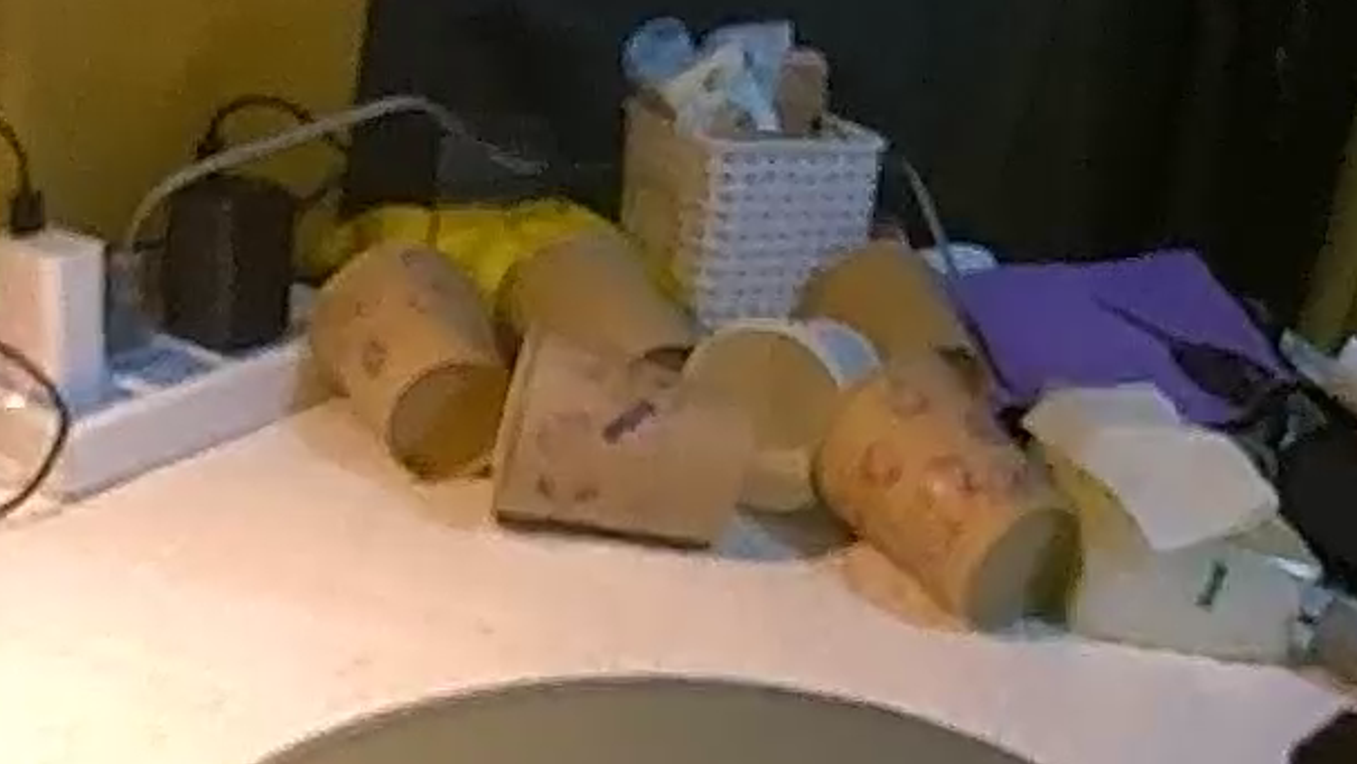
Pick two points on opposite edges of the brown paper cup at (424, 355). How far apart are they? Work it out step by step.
True size ≈ 6.1 cm
Endpoints: (359, 407), (484, 309)
Apparent size = √((484 - 359)² + (407 - 309)²) = 159 px
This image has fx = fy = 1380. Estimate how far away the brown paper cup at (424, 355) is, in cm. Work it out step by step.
Depth = focal length · true size / apparent size = 1380 · 6.1 / 159 = 52.9 cm
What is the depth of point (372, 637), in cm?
42.9
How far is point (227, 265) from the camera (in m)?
0.528
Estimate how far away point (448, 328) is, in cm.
51.2
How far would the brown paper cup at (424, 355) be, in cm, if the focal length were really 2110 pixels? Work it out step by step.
Depth = focal length · true size / apparent size = 2110 · 6.1 / 159 = 80.9 cm
